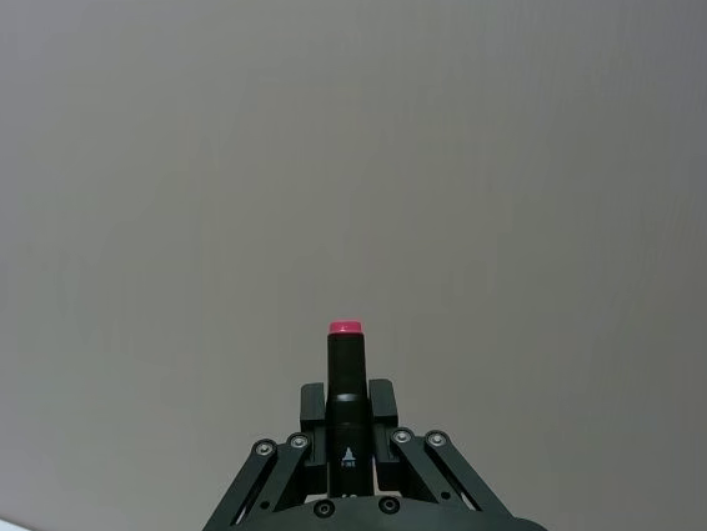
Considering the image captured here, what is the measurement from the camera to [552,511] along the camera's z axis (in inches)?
9.64

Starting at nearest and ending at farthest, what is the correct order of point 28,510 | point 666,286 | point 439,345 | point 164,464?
point 666,286 < point 439,345 < point 164,464 < point 28,510

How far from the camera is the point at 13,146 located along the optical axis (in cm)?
28.7

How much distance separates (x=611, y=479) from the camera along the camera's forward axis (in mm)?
234

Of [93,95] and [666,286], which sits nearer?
[666,286]

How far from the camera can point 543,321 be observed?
0.23 metres

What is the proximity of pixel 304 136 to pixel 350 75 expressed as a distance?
0.119 ft

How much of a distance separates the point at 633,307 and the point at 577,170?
64 millimetres

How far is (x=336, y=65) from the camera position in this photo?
22.7 cm

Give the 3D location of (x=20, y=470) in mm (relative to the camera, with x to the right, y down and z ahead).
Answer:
(-239, 148, 345)

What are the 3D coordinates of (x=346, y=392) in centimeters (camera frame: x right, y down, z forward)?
(-0.2, 3.8, 14.6)

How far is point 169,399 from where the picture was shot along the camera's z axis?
29.6 cm

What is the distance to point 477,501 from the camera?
11.4 cm

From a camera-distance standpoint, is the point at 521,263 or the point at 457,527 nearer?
the point at 457,527

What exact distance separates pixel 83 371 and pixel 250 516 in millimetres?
251

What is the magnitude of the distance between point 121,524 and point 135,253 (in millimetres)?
191

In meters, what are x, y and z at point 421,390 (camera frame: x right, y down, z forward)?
(0.034, 0.063, 0.250)

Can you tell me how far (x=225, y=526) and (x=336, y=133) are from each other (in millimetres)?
177

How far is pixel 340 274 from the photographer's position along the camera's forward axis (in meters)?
0.25

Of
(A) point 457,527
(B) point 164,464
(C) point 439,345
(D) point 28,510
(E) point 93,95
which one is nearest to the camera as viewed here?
(A) point 457,527

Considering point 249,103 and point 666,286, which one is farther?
point 249,103

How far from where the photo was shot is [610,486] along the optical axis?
0.23m

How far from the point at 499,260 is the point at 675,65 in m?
0.10
